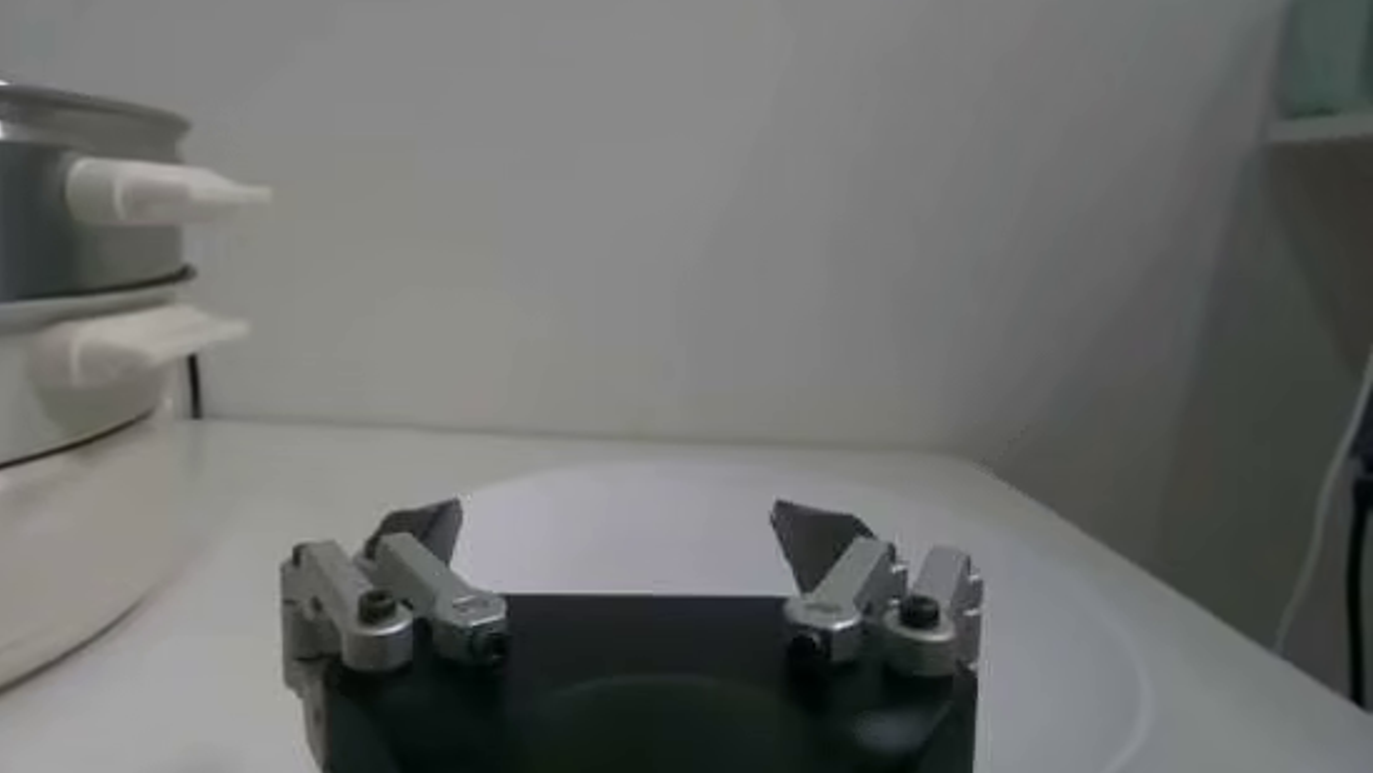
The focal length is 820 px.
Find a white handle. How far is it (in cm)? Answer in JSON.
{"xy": [98, 351], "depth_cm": 29.1}
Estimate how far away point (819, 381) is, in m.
0.669
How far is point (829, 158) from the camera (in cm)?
63.7
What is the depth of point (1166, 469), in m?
0.687
